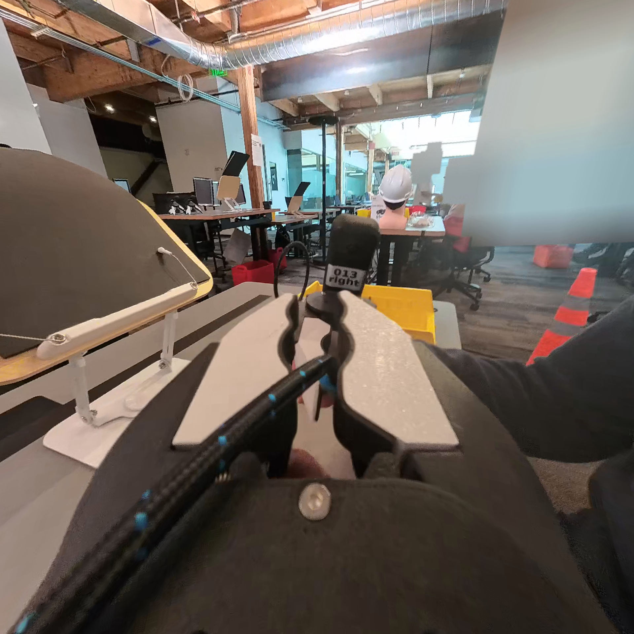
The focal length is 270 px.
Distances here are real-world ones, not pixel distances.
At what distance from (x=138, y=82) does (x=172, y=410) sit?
268.52 inches

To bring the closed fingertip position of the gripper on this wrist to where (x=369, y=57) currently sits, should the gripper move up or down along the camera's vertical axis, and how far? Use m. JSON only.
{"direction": "up", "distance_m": 3.430}

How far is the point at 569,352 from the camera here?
1.065ft

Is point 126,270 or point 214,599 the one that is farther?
point 126,270

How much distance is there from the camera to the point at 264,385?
0.253 ft

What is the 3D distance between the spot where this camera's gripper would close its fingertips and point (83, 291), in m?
0.345

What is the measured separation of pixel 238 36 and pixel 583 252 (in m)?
5.798

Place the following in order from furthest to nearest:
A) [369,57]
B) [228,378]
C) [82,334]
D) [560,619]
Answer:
[369,57] > [82,334] > [228,378] > [560,619]

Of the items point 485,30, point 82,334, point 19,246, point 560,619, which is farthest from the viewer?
point 485,30

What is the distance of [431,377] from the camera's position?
0.260 ft

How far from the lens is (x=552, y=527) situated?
0.049 m

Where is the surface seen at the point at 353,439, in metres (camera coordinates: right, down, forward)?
(0.010, 0.033, 0.071)

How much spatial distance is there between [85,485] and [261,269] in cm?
285.1

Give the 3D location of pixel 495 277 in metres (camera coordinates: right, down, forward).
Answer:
(2.248, -0.496, 3.345)

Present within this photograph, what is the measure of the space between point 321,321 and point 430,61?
4.669 meters

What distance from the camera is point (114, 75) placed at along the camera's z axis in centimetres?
466.9

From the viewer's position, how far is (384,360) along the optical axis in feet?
0.281

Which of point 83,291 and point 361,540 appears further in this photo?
point 83,291

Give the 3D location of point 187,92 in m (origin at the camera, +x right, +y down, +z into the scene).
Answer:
(-2.413, -4.172, 4.939)

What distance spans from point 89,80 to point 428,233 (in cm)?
692.5

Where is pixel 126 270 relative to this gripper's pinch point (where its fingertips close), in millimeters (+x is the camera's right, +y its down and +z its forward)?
(-276, -56, 242)

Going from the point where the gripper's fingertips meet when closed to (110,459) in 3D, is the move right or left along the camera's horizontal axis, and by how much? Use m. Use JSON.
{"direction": "left", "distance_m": 0.046}

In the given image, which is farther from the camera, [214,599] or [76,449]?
[76,449]

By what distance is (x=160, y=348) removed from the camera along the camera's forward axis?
23.79 inches

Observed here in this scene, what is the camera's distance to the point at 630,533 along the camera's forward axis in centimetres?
19.7

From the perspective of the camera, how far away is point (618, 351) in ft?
0.928

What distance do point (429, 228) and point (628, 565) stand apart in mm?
1931
